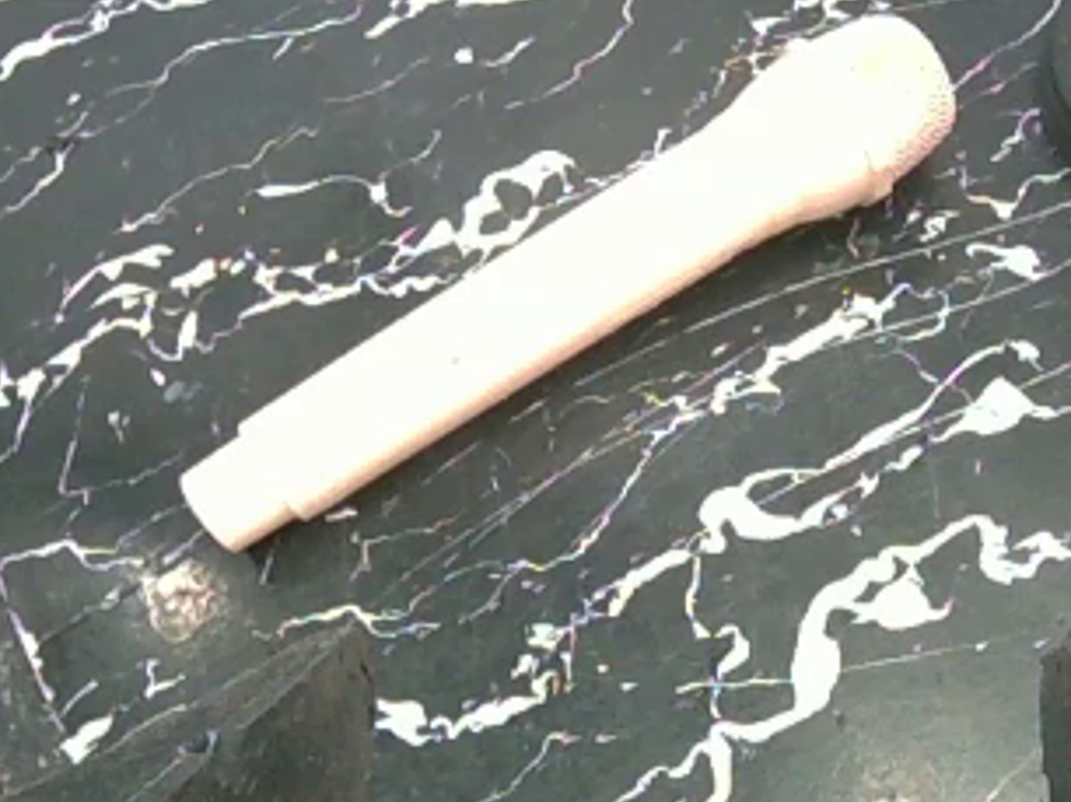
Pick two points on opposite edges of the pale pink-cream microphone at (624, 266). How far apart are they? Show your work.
Physical span ≈ 23.0 cm
Opposite edges: (224, 542), (933, 54)
Span in pixels = √((933 − 224)² + (542 − 54)²) = 861 px
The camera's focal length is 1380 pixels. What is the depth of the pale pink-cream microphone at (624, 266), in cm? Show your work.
Distance = focal length × physical span ÷ span in pixels = 1380 × 23.0 ÷ 861 = 36.9 cm
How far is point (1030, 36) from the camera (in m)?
0.425
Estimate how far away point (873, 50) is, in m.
0.375
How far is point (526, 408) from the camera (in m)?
0.385
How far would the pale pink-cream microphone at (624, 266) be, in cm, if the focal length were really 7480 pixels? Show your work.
Distance = focal length × physical span ÷ span in pixels = 7480 × 23.0 ÷ 861 = 199.8 cm
